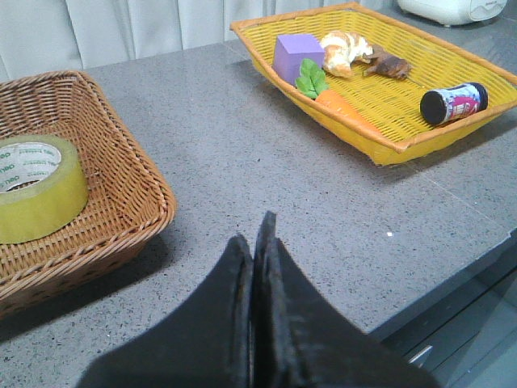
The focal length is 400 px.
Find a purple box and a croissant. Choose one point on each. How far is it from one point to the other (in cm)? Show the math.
Purple box: at (293, 48), depth ≈ 59.5 cm
Croissant: at (345, 48), depth ≈ 65.0 cm
Gap in the image plane ≈ 9.1 cm
Depth gap = 65.0 − 59.5 = 5.5 cm
Straight-line distance = √(gap in the image plane² + depth gap²) = √(9.1² + 5.5²) = 10.6 cm
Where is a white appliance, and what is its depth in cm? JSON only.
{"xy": [449, 12], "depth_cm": 87.3}
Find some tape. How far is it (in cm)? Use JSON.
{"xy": [38, 208], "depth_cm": 35.6}
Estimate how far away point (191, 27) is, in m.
0.770
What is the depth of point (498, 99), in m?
0.563
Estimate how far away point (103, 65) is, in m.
0.716
